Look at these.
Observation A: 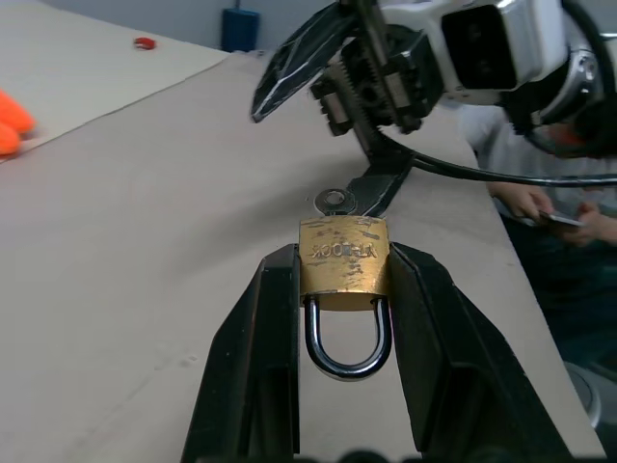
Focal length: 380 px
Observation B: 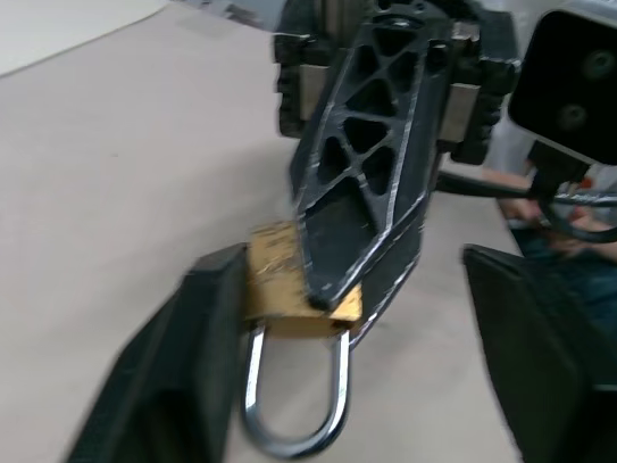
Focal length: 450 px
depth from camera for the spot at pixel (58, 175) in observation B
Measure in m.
The spot at pixel (58, 175) in observation B sits about 0.242 m away.

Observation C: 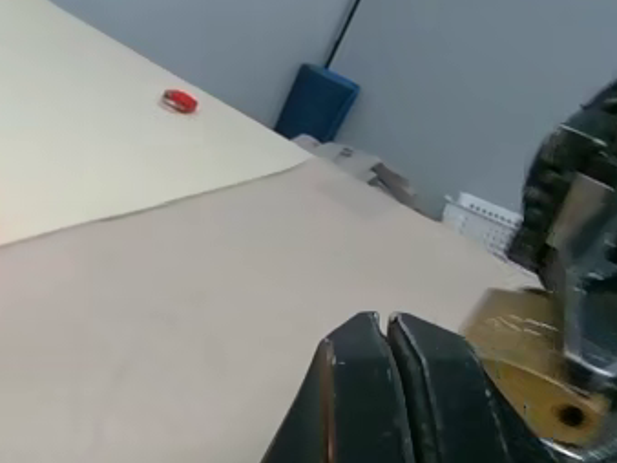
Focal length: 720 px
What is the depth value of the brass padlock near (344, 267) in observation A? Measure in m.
Around 0.089 m.

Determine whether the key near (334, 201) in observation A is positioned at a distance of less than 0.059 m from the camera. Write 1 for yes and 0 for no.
0

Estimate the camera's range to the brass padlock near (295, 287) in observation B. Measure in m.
I'd say 0.085 m.

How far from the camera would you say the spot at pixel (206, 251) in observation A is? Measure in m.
Looks like 0.231 m.

